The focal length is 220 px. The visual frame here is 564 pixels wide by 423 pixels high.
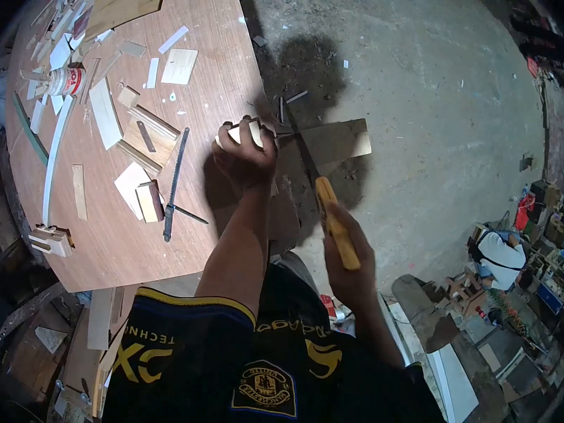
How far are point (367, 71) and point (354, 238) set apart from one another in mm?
1262

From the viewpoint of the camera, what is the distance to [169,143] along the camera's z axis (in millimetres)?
449

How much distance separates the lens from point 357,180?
136.7cm

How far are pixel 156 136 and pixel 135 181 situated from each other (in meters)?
0.137

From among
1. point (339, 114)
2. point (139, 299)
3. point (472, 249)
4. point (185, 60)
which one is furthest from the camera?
point (472, 249)

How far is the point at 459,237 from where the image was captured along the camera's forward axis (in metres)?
1.717

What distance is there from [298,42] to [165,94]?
0.959m

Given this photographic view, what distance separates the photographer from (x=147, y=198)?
1.550ft

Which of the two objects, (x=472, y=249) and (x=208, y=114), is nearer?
(x=208, y=114)

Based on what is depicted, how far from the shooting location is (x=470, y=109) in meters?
1.177

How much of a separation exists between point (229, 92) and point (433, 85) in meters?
1.539

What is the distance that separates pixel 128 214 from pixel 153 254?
0.146 meters

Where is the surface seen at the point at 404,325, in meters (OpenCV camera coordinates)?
(1.300, 1.209, 1.809)

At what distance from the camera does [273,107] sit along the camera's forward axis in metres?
1.130

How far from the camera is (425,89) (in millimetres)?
1103

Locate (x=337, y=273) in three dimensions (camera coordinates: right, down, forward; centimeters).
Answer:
(7.2, 8.0, 26.6)

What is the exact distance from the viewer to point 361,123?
0.441m

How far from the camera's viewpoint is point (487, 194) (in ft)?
5.037

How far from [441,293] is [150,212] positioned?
308.6cm

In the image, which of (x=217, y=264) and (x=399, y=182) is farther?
(x=399, y=182)

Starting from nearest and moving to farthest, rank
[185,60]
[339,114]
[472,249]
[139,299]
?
[139,299], [185,60], [339,114], [472,249]

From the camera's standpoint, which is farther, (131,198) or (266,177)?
(131,198)

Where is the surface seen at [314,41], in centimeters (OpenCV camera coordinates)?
(17.8, -98.3, 95.5)
